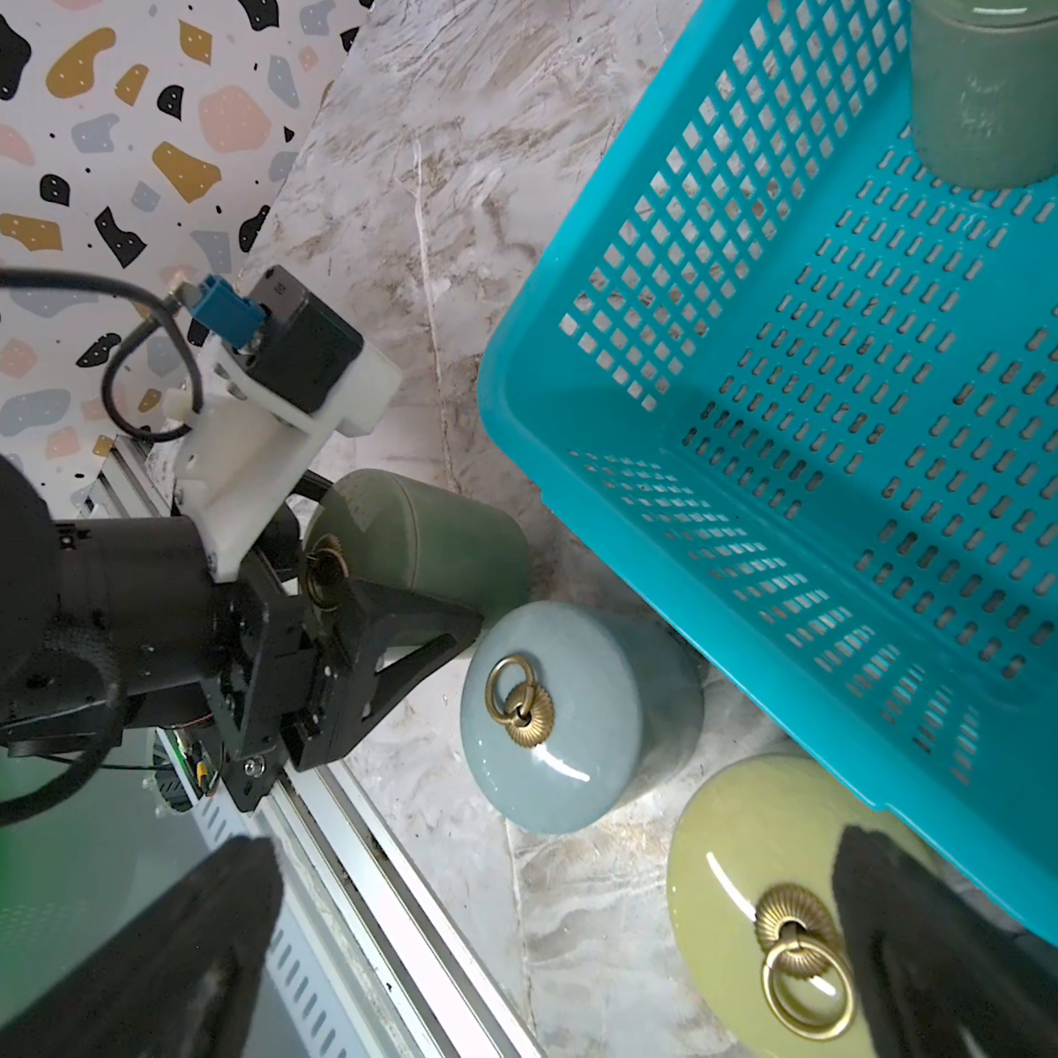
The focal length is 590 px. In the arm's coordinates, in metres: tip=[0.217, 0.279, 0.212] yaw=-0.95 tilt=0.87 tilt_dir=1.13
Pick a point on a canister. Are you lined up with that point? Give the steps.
Canister: pixel (581, 696)
Where the gripper would land if it went straight down: (737, 787)
Gap right in the picture ~ -0.053 m
Gap up in the picture ~ 0.026 m
Picture right, in the arm's axes = (cos(yaw), sin(yaw)) = (cos(-0.95), sin(-0.95)) = (0.582, -0.813)
Picture up, in the arm's axes = (-sin(yaw), cos(yaw)) = (0.813, 0.582)
Move = gap right * picture right + gap up * picture up = -0.053 * (0.582, -0.813) + 0.026 * (0.813, 0.582) = (-0.010, 0.058) m
New position = tip + move = (0.217, 0.279) + (-0.010, 0.058) = (0.207, 0.337) m
Distance to move = sqrt((-0.010)**2 + 0.058**2) = 0.059 m
Lined up (within 0.02 m)? 0.059 >= 0.02, so no
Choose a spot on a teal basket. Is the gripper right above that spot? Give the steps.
Teal basket: pixel (998, 472)
Where the gripper would land if it went straight down: (737, 787)
Gap right in the picture ~ 0.091 m
Gap up in the picture ~ 0.108 m
Picture right, in the arm's axes = (cos(yaw), sin(yaw)) = (cos(-0.95), sin(-0.95)) = (0.582, -0.813)
Picture up, in the arm's axes = (-sin(yaw), cos(yaw)) = (0.813, 0.582)
Move = gap right * picture right + gap up * picture up = 0.091 * (0.582, -0.813) + 0.108 * (0.813, 0.582) = (0.141, -0.011) m
New position = tip + move = (0.217, 0.279) + (0.141, -0.011) = (0.358, 0.268) m
Distance to move = sqrt(0.141**2 + (-0.011)**2) = 0.141 m
Lined up (within 0.02 m)? 0.141 >= 0.02, so no
